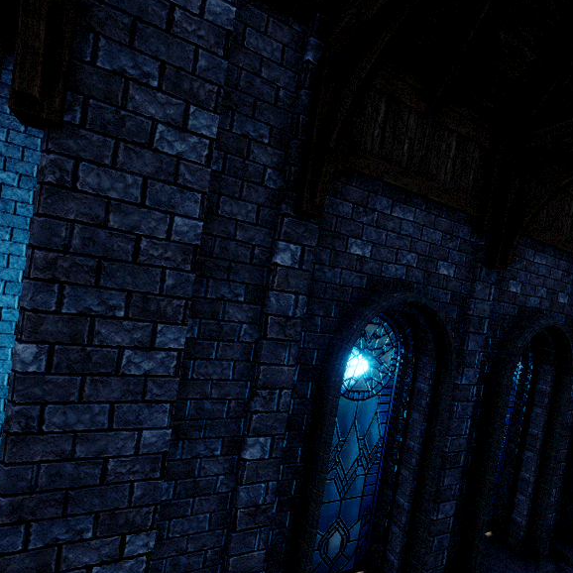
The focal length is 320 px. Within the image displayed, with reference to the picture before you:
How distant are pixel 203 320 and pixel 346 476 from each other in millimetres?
3043

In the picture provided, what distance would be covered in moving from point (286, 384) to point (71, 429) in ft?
5.99

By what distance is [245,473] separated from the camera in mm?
3062

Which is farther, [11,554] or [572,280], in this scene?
[572,280]

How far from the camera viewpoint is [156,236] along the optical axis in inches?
86.7

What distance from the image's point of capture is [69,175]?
77.8 inches

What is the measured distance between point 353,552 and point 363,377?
254 cm

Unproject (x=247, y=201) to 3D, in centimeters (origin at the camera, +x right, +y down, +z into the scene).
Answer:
(-36, -78, 298)

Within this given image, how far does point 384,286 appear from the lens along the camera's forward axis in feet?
12.3

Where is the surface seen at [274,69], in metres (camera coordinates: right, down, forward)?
(-0.11, -2.00, 3.02)

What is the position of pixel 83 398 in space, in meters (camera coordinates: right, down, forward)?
(-1.34, 0.74, 2.07)

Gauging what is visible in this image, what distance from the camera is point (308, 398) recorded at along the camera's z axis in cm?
340

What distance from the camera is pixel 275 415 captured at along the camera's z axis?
316 centimetres

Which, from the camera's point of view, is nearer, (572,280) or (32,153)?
(32,153)

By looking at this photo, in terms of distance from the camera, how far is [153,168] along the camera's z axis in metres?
2.17

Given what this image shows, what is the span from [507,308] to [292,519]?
4209mm

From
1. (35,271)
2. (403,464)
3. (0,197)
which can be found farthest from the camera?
(0,197)

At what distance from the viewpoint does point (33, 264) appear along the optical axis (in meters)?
1.93

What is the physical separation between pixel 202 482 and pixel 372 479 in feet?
8.61

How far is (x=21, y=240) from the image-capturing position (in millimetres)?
4655

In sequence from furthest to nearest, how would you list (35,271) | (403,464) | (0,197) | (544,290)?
(544,290) → (0,197) → (403,464) → (35,271)

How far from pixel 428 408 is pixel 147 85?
452 centimetres
